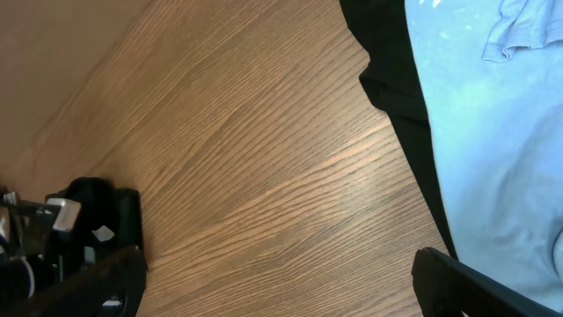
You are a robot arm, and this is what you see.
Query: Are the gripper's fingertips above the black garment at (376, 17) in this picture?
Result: No.
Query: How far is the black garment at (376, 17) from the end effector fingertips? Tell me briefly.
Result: About 29.6 centimeters straight-line.
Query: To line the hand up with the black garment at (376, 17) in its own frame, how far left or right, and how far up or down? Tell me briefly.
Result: Shift 10.2 centimeters right and 8.1 centimeters up.
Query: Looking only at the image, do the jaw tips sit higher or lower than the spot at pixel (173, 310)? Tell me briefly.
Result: In the image, the jaw tips appear higher than the spot at pixel (173, 310).
